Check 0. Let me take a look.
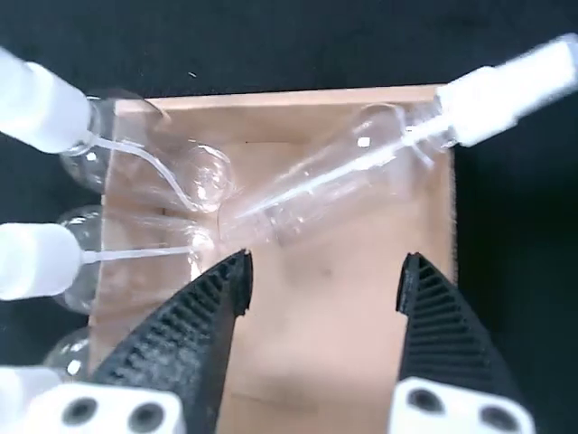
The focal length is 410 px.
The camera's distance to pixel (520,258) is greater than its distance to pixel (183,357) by 10.2 cm.
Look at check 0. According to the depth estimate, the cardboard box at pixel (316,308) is 21.4 cm from the camera.
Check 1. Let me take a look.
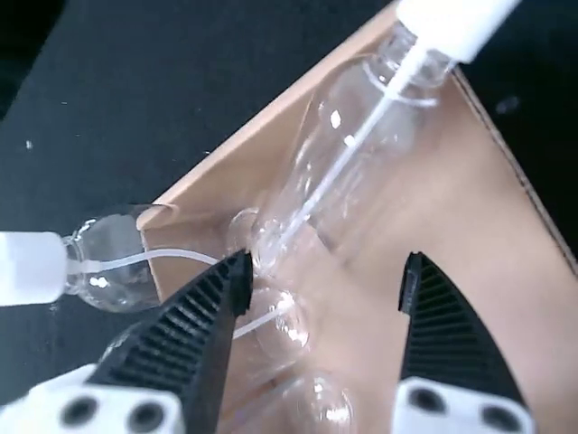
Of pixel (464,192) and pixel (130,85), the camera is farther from pixel (130,85).
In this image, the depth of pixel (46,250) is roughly 12.5 cm.
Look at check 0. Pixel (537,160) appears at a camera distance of 19.4 cm.
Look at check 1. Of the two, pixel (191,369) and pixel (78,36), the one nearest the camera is pixel (191,369).
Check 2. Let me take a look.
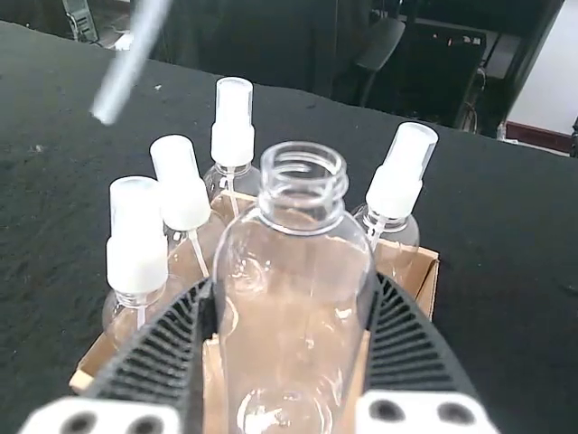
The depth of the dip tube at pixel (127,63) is 46.5 cm.
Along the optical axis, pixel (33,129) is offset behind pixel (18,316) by 12.3 cm.
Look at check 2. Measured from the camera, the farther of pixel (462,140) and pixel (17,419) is pixel (462,140).
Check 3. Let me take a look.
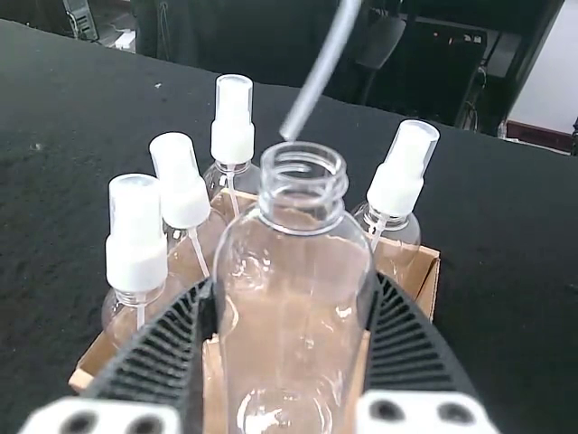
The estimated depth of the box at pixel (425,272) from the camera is 24.6 cm.
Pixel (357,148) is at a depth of 38.5 cm.
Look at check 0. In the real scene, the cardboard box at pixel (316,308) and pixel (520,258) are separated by 10.0 cm, point to point.
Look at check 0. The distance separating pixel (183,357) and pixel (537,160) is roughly 18.5 cm.
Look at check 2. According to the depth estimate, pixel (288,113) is 41.3 cm from the camera.
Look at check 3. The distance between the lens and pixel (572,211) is 33.5 cm.
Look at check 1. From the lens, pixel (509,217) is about 15.0 cm away.
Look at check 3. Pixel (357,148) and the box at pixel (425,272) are 17.0 cm apart.
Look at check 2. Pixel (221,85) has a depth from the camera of 19.4 cm.
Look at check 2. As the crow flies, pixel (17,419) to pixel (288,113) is 32.3 cm.
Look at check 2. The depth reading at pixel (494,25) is 137.8 cm.
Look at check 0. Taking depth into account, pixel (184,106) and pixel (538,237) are 17.3 cm apart.
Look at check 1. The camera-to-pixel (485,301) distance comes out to 15.7 cm.
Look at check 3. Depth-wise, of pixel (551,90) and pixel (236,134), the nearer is pixel (236,134).
